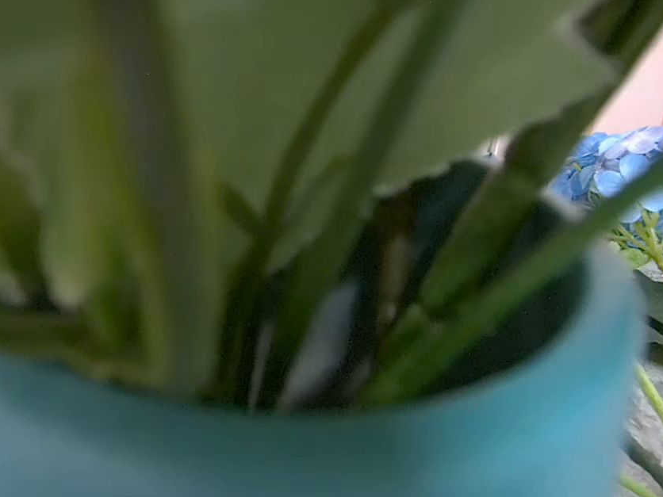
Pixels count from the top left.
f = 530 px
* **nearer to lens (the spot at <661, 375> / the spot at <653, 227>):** The spot at <661, 375>
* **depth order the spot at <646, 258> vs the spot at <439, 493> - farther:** The spot at <646, 258>
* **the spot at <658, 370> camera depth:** 41 cm
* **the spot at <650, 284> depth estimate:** 47 cm
